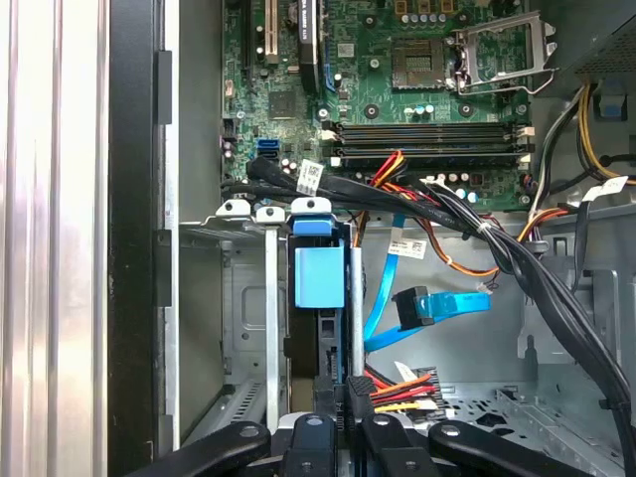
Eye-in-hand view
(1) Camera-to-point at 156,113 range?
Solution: 16.2 centimetres
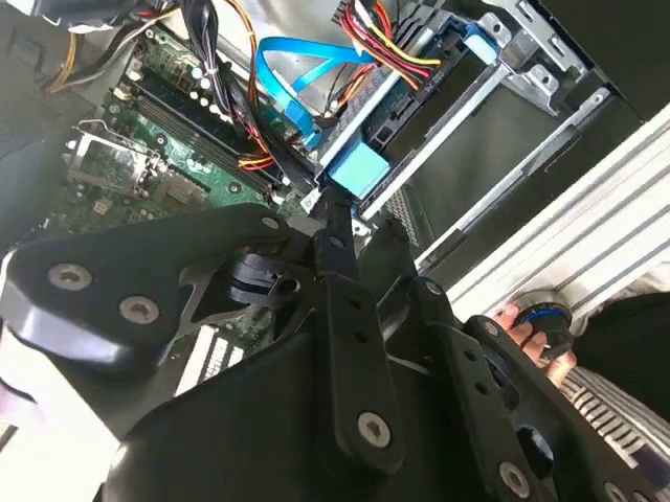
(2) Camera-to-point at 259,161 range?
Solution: 31.7 centimetres
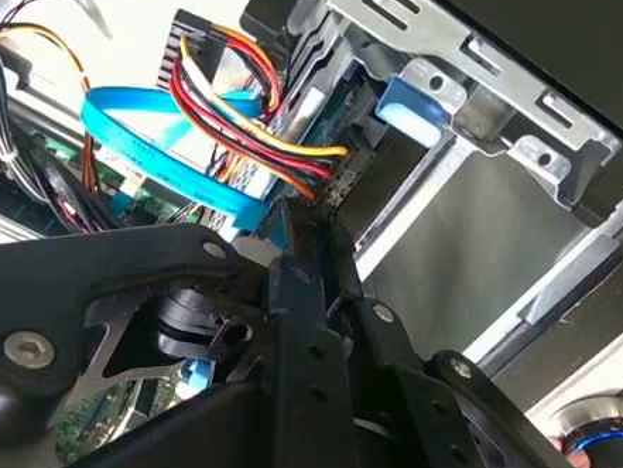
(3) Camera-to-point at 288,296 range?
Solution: 10.9 centimetres
